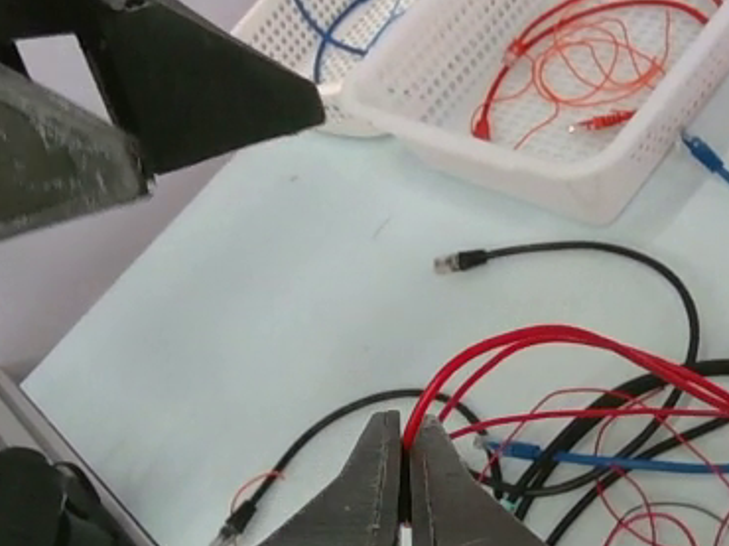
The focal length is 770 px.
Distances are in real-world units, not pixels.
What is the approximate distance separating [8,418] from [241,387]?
0.265m

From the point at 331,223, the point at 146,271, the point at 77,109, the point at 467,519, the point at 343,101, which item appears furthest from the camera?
the point at 146,271

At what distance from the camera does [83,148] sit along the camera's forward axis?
161 mm

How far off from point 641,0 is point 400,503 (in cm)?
70.2

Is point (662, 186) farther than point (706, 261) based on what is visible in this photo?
Yes

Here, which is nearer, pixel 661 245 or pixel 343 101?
pixel 661 245

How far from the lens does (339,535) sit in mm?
85

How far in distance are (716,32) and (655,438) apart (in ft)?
0.875

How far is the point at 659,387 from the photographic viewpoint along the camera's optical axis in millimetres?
470

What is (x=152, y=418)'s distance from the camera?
66.4 cm

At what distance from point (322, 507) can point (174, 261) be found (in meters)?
0.714

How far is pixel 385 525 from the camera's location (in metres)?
0.088

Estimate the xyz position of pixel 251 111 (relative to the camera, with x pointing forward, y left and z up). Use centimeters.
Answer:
(24.9, 3.5, 5.0)

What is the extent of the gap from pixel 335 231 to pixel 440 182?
104 millimetres

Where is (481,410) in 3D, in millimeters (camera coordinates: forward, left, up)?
(527, -82, -96)

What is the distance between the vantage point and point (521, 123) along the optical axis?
67.3cm

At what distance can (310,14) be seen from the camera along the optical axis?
2.877 feet

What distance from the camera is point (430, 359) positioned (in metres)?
0.572

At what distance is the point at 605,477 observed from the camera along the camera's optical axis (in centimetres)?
45.3

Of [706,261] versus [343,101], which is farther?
[343,101]

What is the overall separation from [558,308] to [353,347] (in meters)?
0.165

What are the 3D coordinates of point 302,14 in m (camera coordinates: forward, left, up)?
(0.863, 0.065, 0.276)

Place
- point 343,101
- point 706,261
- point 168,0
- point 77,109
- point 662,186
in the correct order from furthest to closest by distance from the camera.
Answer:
point 343,101, point 662,186, point 706,261, point 168,0, point 77,109
